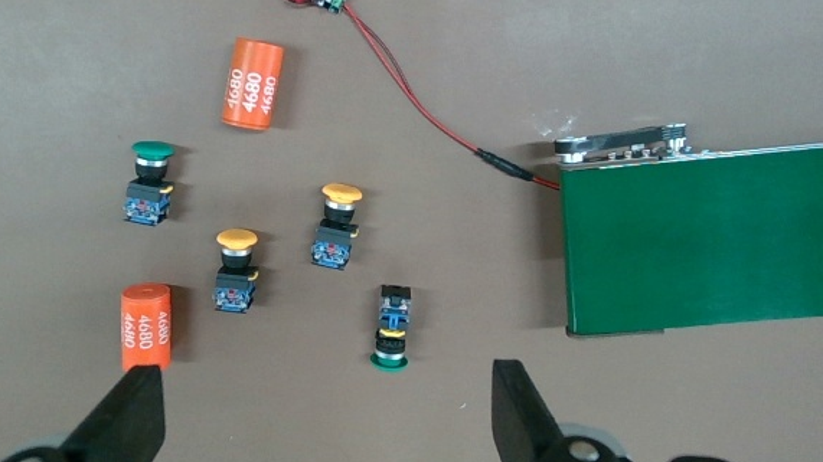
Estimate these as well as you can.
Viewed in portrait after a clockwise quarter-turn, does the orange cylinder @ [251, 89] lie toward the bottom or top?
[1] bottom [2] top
2
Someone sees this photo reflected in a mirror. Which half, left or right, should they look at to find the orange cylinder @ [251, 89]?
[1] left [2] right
2
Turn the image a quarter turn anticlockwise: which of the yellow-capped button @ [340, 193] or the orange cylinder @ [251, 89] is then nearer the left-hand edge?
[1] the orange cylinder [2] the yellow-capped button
1
